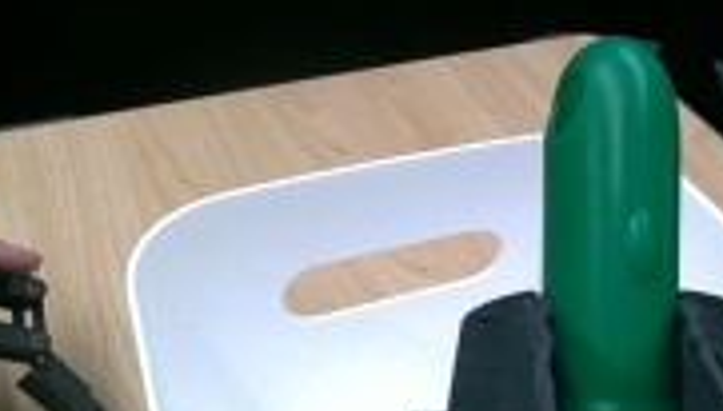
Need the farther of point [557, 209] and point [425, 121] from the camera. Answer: Looks like point [425, 121].
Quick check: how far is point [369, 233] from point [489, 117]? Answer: 300 mm
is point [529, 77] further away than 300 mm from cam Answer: yes
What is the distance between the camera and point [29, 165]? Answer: Point [29, 165] sits about 545 mm away.
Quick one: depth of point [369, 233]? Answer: It's about 306 mm away.
